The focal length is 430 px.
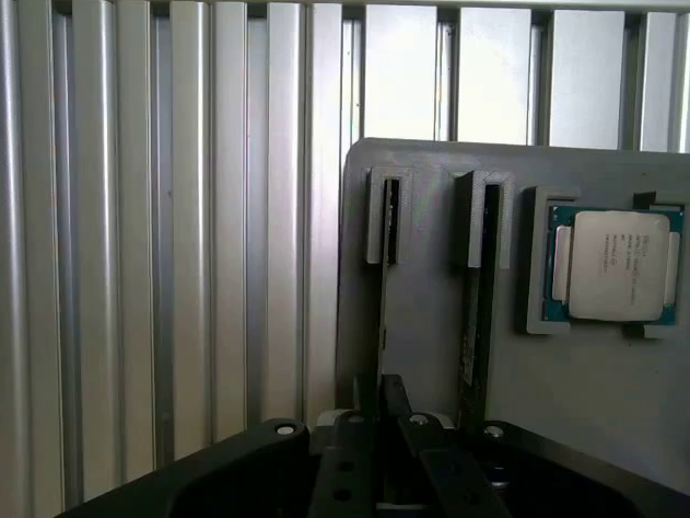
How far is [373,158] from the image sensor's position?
177 mm

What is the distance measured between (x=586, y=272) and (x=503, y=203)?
4.6cm

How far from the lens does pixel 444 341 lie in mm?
179

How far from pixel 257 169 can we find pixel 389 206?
6.2cm

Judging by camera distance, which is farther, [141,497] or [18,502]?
[18,502]

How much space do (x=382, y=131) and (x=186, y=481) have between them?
0.477 feet

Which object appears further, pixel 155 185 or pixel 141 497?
pixel 155 185

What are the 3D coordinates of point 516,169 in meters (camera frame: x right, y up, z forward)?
(0.071, 0.037, 0.177)

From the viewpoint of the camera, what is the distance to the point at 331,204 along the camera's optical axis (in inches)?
7.12

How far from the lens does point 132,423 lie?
182 mm

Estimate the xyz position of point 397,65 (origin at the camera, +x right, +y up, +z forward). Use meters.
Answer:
(0.022, 0.081, 0.180)

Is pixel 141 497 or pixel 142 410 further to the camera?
pixel 142 410

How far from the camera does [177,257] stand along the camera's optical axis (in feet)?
0.592

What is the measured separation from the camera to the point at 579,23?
181 millimetres

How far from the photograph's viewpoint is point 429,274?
0.584 feet

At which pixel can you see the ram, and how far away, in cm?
(384,271), 15.7 cm

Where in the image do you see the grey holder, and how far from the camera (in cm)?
(425,314), 17.8 cm

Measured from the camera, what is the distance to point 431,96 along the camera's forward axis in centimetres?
18.1

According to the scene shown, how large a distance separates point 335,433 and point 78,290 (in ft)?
0.459
